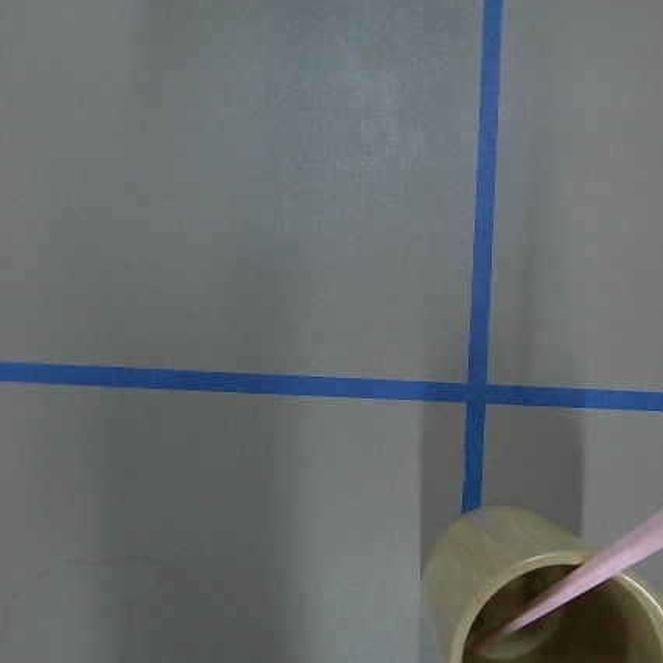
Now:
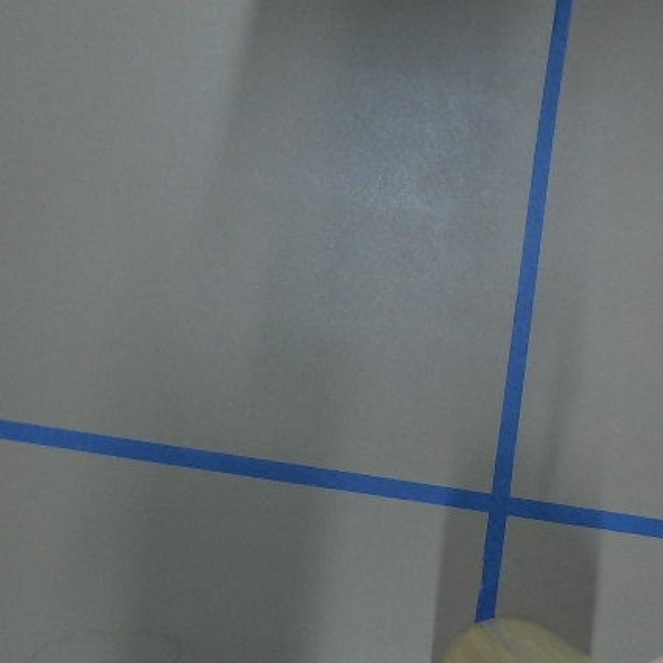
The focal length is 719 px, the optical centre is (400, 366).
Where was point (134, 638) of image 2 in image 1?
[117, 565]
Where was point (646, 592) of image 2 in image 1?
[634, 466]
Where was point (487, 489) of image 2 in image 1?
[463, 379]
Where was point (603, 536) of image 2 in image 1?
[586, 414]
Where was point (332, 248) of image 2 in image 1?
[272, 138]
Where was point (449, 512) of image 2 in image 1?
[425, 407]
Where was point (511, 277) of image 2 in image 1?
[469, 151]
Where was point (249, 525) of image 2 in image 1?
[220, 440]
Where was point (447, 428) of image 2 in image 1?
[415, 320]
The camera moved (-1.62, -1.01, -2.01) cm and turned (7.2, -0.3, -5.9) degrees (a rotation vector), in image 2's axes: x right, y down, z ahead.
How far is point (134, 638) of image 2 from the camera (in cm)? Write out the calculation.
In image 1: (117, 565)
Lens distortion: small
Without the rotation = (117, 565) rotated by (-7.2, 0.3, 5.9) degrees = (85, 634)
Parallax in x = 85 - 134 = -49 px
Pixels from centre = 85 - 400 = -315 px
Depth = (focal length × move right - pixels from centre × move ahead) / parallax = (719 × (-1.62) - (-315) × (-2.01)) / (-49) = (-1164.78 - 633.15) / (-49) = -1797.93 / (-49) = 36.7 cm
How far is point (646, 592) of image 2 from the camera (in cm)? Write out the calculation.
In image 1: (634, 466)
Lens distortion: small
Without the rotation = (634, 466) rotated by (-7.2, 0.3, 5.9) degrees = (628, 585)
Parallax in x = 628 - 646 = -18 px
Pixels from centre = 628 - 400 = 228 px
Depth = (focal length × move right - pixels from centre × move ahead) / parallax = (719 × (-1.62) - 228 × (-2.01)) / (-18) = (-1164.78 - (-458.28)) / (-18) = -706.5 / (-18) = 39.2 cm
